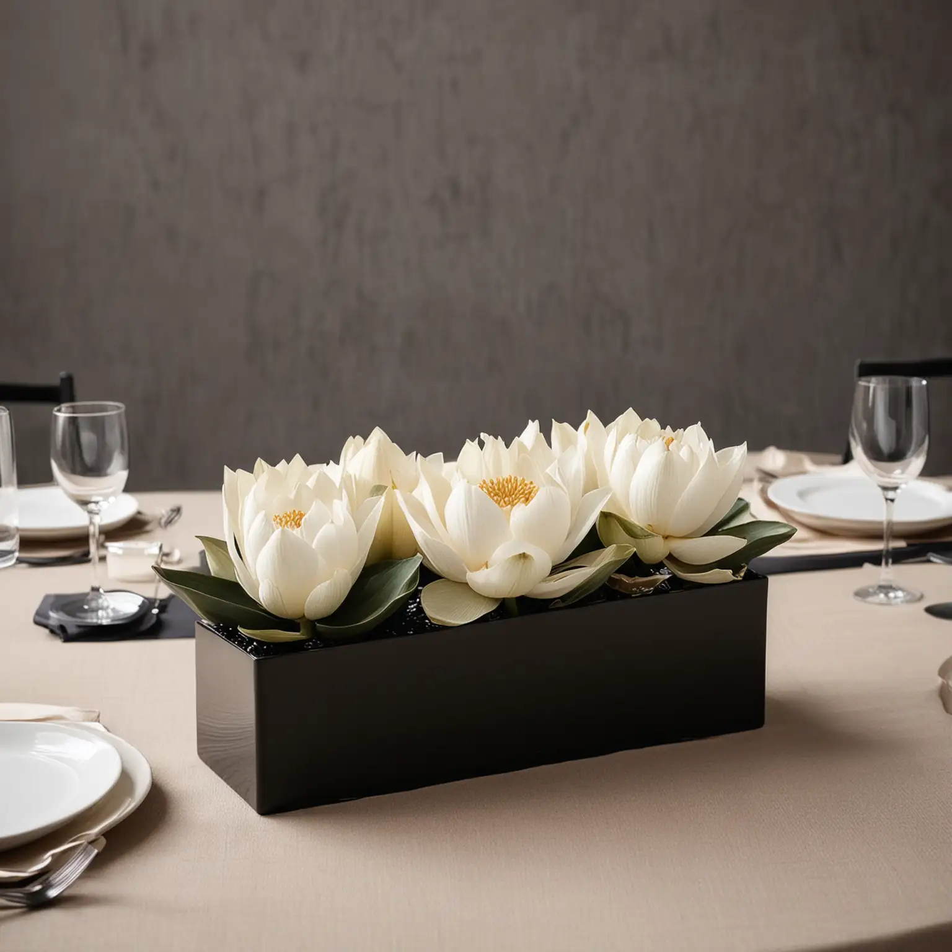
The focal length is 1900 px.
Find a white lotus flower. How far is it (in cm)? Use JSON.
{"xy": [502, 525], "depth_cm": 136.1}
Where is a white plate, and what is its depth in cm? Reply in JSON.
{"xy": [66, 513], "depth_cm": 202.8}
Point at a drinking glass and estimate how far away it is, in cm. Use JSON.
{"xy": [889, 457], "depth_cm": 175.0}
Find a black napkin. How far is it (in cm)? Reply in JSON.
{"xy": [136, 627], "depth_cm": 168.0}
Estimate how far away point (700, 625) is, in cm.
145.2
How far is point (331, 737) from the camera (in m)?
1.35
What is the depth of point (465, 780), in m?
1.40
